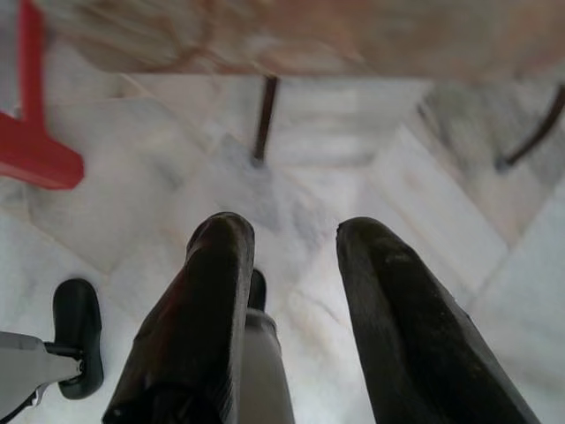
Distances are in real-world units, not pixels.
Q1. How much is the distance from the spot at pixel (248, 43) to the spot at pixel (388, 276)? No need to be exact.
A1. ~33 centimeters

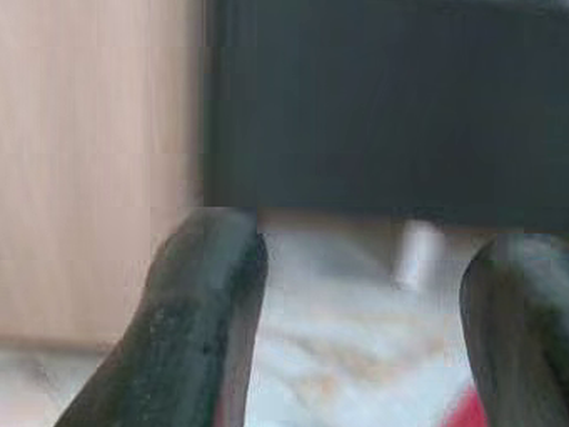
Q2. How much is the distance from the spot at pixel (84, 12) to the spot at pixel (377, 209)? No need to be exact.
A2. ~49 centimeters

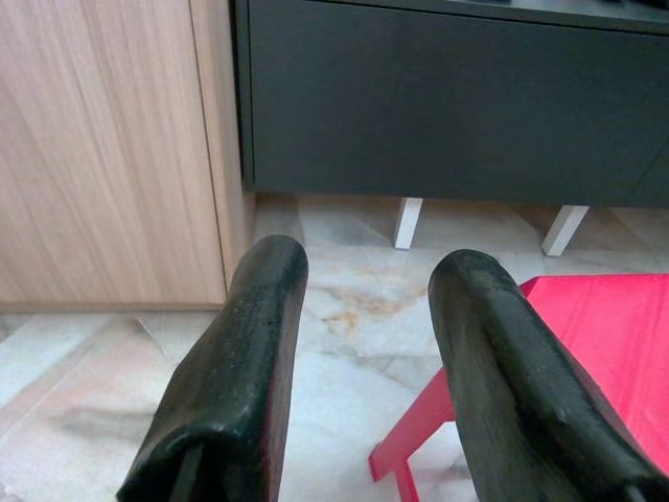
Q3. How much is the distance from the spot at pixel (520, 349) to the spot at pixel (382, 454)? No need to be exact.
A3. ~63 centimeters

